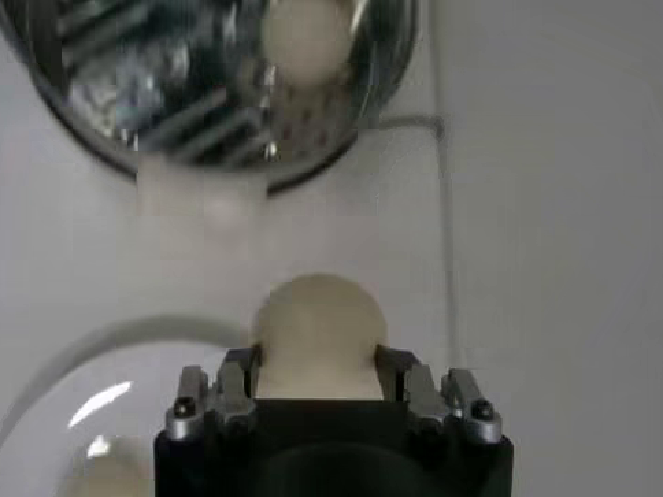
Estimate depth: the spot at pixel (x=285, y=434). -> approximately 14.4 cm
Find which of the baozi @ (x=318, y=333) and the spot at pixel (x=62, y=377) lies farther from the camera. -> the spot at pixel (x=62, y=377)
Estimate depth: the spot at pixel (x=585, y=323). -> approximately 63.2 cm
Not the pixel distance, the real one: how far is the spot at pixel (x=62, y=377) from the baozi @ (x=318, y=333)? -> approximately 33.8 cm
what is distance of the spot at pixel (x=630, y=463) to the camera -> approximately 61.6 cm
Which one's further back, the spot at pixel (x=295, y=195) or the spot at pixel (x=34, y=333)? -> the spot at pixel (x=295, y=195)
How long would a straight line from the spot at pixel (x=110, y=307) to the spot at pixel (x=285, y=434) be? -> approximately 37.2 cm
